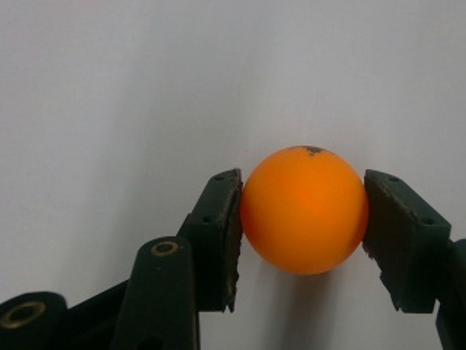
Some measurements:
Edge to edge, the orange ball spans 1.3 inches.
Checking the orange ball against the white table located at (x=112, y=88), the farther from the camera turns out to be the white table.
